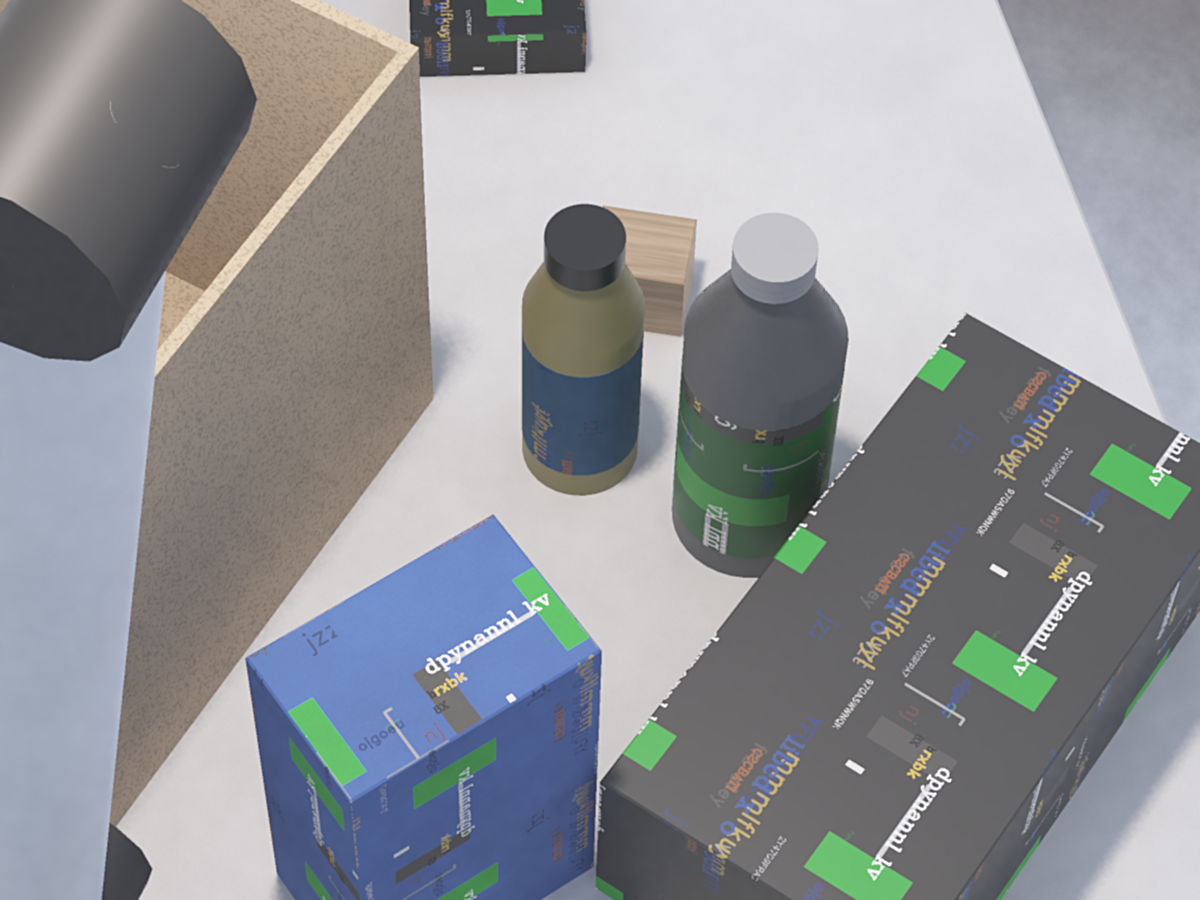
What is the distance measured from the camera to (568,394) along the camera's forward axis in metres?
1.253

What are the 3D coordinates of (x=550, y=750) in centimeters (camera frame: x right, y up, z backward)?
(-1.7, -10.1, -112.3)

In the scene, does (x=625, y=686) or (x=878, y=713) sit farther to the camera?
(x=625, y=686)

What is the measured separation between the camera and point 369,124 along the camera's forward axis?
1143 mm

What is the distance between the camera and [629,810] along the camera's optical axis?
1.152 metres

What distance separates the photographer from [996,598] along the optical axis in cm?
119.1

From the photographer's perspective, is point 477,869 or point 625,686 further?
point 625,686

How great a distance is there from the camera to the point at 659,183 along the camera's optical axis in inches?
55.00

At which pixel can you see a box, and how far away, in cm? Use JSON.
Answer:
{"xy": [433, 734], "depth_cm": 107.0}

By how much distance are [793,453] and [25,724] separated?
1.262 feet

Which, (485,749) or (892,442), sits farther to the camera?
(892,442)

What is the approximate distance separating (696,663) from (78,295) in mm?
508

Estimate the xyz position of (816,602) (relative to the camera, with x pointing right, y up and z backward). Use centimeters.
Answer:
(7.7, -5.4, -118.8)

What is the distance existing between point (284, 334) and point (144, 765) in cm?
18.1

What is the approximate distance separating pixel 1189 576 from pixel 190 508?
36.2cm

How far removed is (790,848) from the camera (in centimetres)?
113.6

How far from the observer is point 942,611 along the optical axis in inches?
46.75

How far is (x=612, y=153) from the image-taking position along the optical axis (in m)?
1.405
